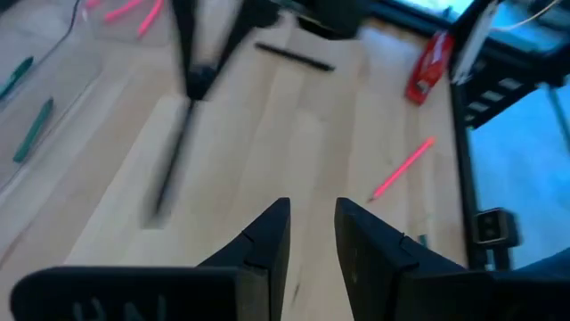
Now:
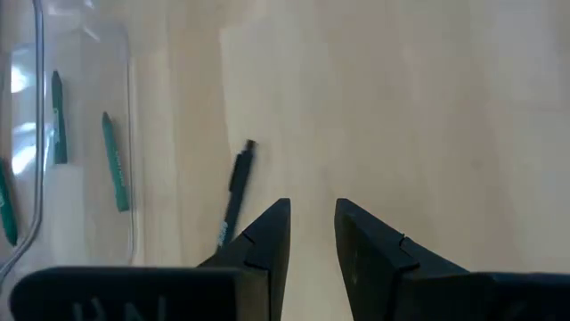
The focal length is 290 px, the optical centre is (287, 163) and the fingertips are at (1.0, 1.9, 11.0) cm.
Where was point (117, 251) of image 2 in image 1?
out of view
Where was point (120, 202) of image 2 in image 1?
[18, 156]
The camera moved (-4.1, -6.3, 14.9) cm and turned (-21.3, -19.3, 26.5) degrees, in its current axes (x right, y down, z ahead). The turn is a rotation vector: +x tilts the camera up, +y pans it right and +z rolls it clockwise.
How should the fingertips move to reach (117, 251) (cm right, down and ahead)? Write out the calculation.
Same point in image 1: out of view, so can't triangulate
Estimated depth ≈ 24.3 cm
Right of the camera ≈ -14.5 cm
Down from the camera ≈ 7.5 cm
From the fingertips = (right, down, depth) − fingertips = (-14.5, 7.5, 24.3) − (1.0, 1.9, 11.0) = (-15.5, 5.6, 13.3) cm
If I closed now, would that point be between the fingertips? no
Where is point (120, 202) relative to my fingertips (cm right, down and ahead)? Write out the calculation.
Same point in image 1: (18, 156)
Lens distortion: small
Without the rotation = (18, 156) rotated by (21.3, 19.3, -26.5) degrees = (155, 140)
Disparity in y = 140 − 202 = -62 px
Pixels from centre = 140 − 163 = -23 px
Depth = (focal length × move down − pixels from centre × move ahead) ÷ disparity = (290 × (-6.3) − (-23) × 14.9) ÷ (-62) = (-1827 − (-342.7)) ÷ (-62) = -1484.3 ÷ (-62) = 23.9 cm
Right of the camera ≈ -13.9 cm
Down from the camera ≈ 3.3 cm
From the fingertips = (right, down, depth) − fingertips = (-13.9, 3.3, 23.9) − (1.0, 1.9, 11.0) = (-14.9, 1.4, 12.9) cm
If I closed now, would that point be between the fingertips? no
